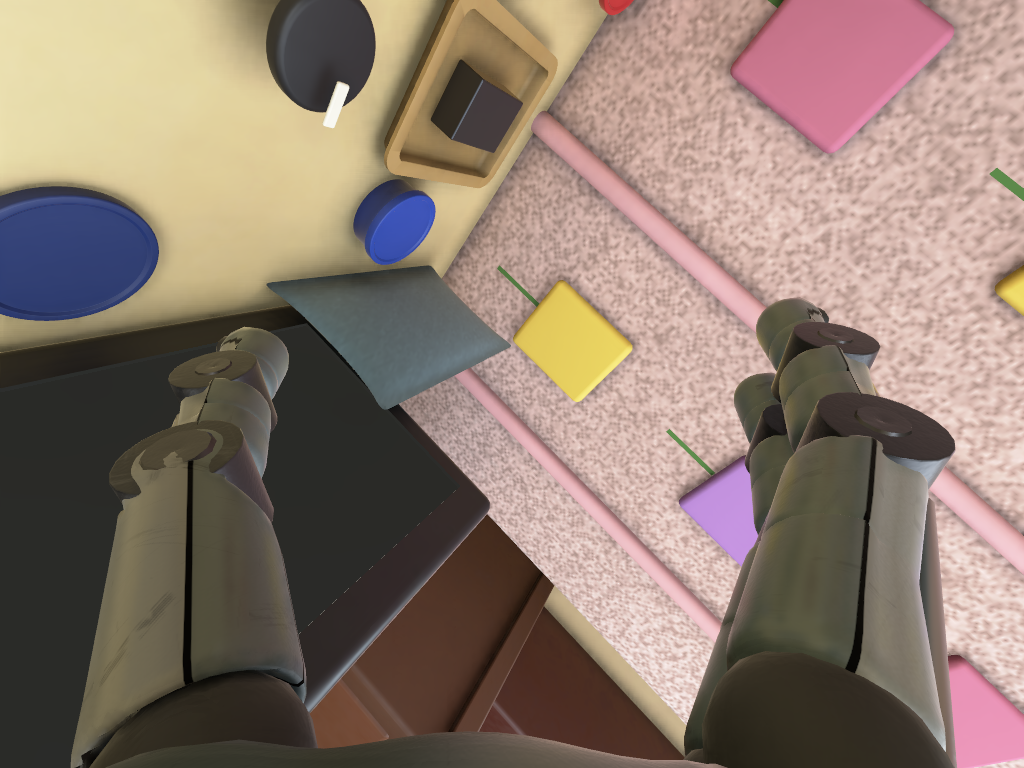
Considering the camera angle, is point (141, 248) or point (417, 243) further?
point (417, 243)

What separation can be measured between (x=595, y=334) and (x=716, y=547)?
0.376m

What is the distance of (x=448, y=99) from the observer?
42.2 centimetres

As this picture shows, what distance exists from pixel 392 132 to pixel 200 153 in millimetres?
165

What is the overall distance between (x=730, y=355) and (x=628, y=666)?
87.5 centimetres

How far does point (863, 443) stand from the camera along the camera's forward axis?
63 mm

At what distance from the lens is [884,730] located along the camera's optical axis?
0.034m

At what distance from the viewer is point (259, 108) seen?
1.017 ft

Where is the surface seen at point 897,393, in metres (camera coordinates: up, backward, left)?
(-0.011, -0.521, -0.454)

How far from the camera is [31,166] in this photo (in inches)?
9.52

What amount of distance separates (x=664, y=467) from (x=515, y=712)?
64.0 centimetres

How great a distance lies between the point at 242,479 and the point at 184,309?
0.404 meters

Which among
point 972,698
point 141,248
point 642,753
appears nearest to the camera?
point 141,248

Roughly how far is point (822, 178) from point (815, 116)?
64 mm

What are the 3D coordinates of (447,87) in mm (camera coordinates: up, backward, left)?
(281, -419, 61)

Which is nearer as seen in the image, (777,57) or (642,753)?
(777,57)

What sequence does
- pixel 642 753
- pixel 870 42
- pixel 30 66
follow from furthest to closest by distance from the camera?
pixel 642 753
pixel 870 42
pixel 30 66

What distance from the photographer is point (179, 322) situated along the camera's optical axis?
39.9 centimetres

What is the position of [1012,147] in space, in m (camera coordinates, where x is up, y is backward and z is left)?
(0.227, -0.425, -0.481)

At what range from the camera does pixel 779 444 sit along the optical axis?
0.102 m

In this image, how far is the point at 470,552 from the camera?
0.987 meters

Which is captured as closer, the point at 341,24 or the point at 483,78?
the point at 341,24

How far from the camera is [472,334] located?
0.597m
